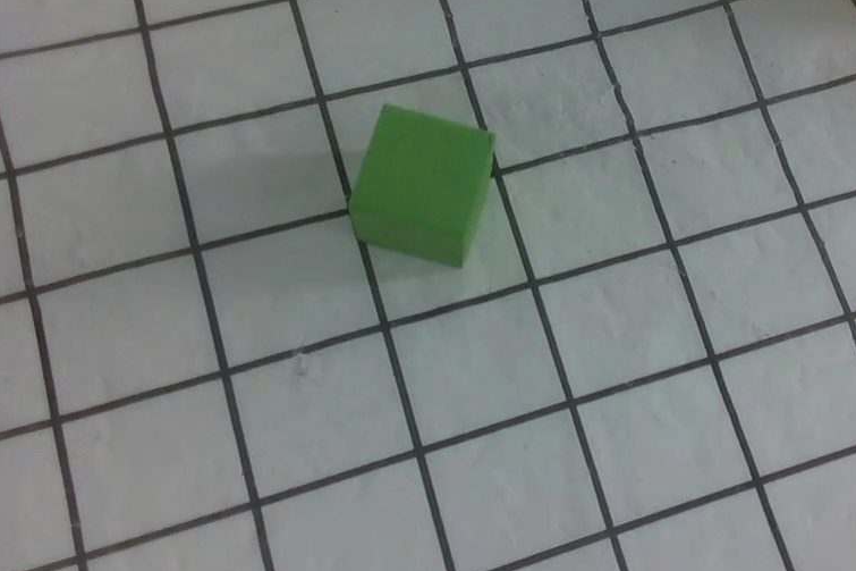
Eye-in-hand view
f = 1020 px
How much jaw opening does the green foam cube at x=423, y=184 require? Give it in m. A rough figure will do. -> 0.04 m.
